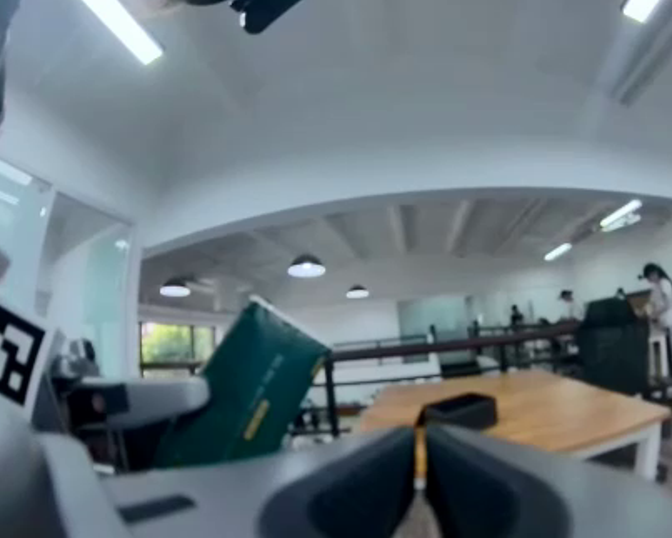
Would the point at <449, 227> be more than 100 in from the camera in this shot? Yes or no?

yes

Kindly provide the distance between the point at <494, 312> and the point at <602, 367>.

I'd say 5657 mm.

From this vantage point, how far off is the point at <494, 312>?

Somewhere near 5859 mm.

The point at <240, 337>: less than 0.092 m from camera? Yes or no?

no

